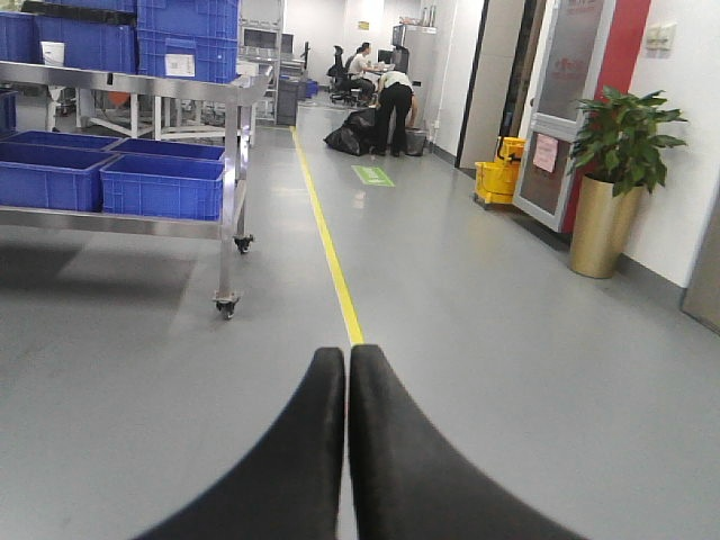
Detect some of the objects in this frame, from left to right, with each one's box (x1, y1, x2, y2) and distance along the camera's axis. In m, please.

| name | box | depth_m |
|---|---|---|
| metal rolling rack | [0, 62, 269, 320] | 1.843 |
| blue plastic crate | [0, 142, 116, 212] | 1.901 |
| blue plastic crate | [4, 130, 119, 150] | 2.324 |
| blue plastic crate | [35, 16, 137, 74] | 1.915 |
| white cup | [40, 42, 65, 66] | 1.843 |
| blue plastic crate | [101, 154, 224, 220] | 1.970 |
| blue plastic crate | [108, 138, 224, 161] | 2.409 |
| blue plastic crate | [137, 29, 237, 83] | 1.954 |
| potted green plant | [570, 87, 686, 278] | 2.833 |

